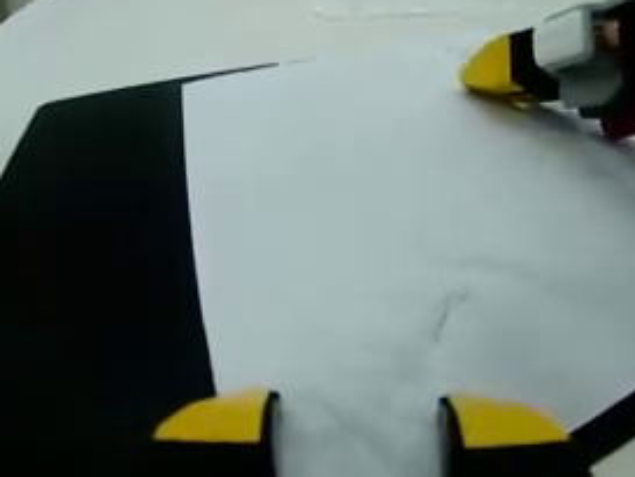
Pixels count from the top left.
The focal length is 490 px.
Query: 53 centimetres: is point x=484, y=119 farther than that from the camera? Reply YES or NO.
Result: NO
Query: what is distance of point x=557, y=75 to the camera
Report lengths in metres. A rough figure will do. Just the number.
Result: 0.21
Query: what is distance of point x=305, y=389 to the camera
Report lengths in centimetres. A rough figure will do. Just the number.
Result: 13
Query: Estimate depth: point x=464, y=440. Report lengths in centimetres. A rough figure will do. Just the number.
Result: 9
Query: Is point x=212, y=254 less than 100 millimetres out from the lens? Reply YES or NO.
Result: NO
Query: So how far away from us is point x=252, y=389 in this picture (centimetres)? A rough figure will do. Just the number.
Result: 12
